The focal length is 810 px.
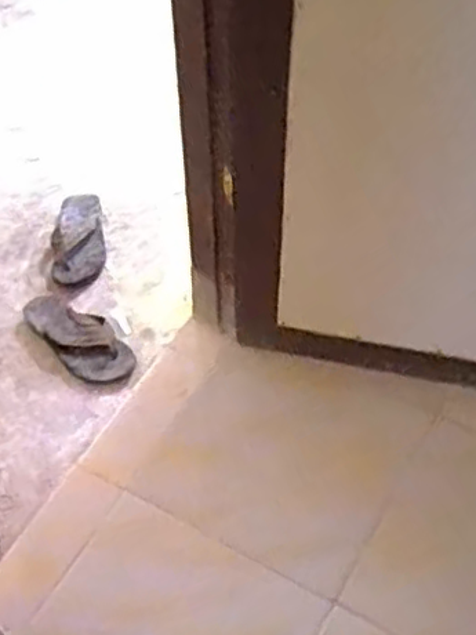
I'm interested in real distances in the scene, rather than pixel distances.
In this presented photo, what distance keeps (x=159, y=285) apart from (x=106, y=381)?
0.258 m

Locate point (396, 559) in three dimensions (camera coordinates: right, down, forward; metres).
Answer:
(0.260, 0.397, 1.317)

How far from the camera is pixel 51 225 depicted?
185.9cm

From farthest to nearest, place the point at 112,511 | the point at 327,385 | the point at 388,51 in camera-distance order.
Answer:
the point at 327,385, the point at 112,511, the point at 388,51

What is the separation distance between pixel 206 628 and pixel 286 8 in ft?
2.960

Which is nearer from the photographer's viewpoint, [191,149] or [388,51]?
[388,51]

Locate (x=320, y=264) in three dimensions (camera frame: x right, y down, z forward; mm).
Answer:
(142, -89, 1444)

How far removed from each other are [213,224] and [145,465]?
44.5cm

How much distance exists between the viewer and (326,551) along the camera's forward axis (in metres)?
1.327

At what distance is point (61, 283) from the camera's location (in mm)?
1708

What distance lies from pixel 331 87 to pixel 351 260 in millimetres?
314

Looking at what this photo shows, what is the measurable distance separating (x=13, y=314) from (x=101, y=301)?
0.182m

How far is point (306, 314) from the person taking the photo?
1.491m

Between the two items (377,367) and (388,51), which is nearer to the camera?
(388,51)

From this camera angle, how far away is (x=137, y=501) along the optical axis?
138.8 centimetres

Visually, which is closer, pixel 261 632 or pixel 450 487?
pixel 261 632

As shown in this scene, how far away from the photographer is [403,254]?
142.3 cm

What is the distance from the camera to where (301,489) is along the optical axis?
4.649 feet

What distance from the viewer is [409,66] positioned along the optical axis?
121.9 centimetres

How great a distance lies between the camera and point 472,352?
1.464m

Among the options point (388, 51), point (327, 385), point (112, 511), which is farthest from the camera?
point (327, 385)

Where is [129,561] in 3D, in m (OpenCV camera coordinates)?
(-0.181, 0.405, 1.311)

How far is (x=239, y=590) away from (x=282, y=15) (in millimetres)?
849
